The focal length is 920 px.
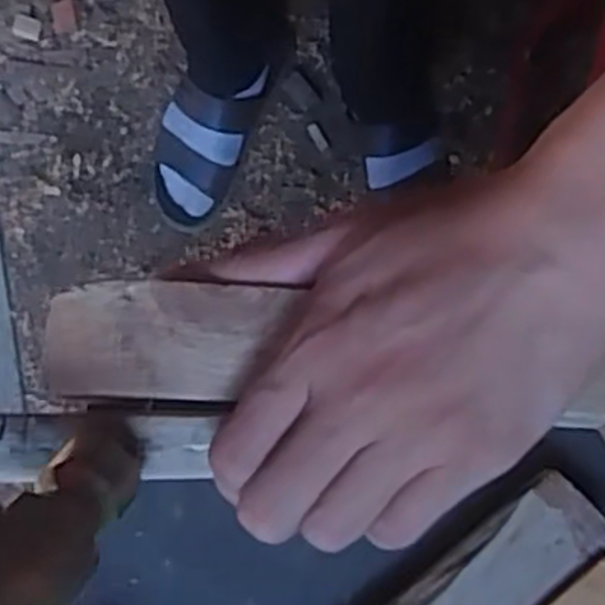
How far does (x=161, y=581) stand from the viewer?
1.061 feet

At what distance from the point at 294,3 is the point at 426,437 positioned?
0.993 m

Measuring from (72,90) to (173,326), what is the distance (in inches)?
37.63

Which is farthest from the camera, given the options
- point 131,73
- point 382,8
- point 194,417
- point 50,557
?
point 131,73

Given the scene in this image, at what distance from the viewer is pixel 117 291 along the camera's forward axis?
0.301m

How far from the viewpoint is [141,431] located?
29.2cm

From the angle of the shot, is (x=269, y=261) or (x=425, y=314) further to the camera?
(x=269, y=261)

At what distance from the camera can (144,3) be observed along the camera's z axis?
1182mm

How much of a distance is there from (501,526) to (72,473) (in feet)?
0.465

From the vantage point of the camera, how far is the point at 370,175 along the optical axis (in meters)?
1.098

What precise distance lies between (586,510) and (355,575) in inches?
3.23

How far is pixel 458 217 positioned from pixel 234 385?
0.089 m

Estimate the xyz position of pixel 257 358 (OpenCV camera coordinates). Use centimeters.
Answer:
(-1.4, 1.8, 29.5)

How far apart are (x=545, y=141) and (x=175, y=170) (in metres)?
0.883

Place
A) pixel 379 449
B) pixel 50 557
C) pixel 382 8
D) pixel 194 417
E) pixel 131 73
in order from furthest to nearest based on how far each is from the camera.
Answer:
pixel 131 73
pixel 382 8
pixel 194 417
pixel 379 449
pixel 50 557

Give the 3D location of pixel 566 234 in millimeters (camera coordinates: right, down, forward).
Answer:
(75, -20, 262)

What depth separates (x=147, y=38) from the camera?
117.5 centimetres

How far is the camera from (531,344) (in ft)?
0.892

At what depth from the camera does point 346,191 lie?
3.771 feet

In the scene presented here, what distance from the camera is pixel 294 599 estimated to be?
324 millimetres

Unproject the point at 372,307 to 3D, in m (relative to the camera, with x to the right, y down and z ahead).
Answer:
(0.021, 0.001, 0.272)

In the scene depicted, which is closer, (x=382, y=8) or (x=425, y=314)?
(x=425, y=314)

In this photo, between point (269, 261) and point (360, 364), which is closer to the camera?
point (360, 364)
